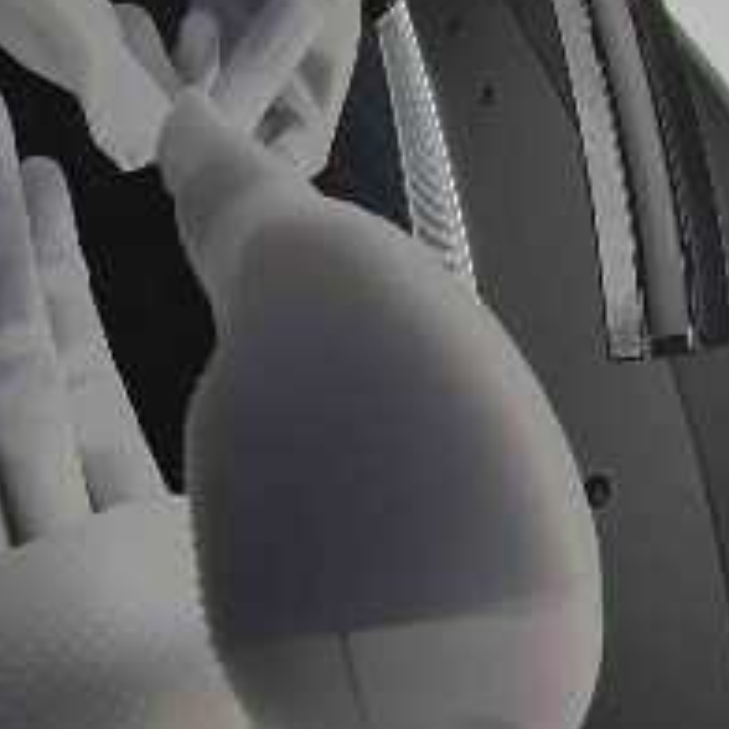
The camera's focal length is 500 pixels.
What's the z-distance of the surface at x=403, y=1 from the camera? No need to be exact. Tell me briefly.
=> Approximately 2.9 m.
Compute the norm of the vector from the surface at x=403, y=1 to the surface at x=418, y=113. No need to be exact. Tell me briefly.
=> Roughly 0.9 m.
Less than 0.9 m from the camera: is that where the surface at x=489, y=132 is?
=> No.
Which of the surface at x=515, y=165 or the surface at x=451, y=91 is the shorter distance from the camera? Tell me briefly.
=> Pretty sure it's the surface at x=515, y=165.
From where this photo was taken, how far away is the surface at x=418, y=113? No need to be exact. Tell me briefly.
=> That's 2.5 m.
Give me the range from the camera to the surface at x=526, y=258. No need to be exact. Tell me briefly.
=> The camera is 2.0 m from the surface at x=526, y=258.
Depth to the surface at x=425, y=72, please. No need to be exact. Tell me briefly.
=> It's roughly 2.6 m from the lens.
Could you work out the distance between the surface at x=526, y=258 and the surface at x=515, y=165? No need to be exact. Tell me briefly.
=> Close to 0.4 m.
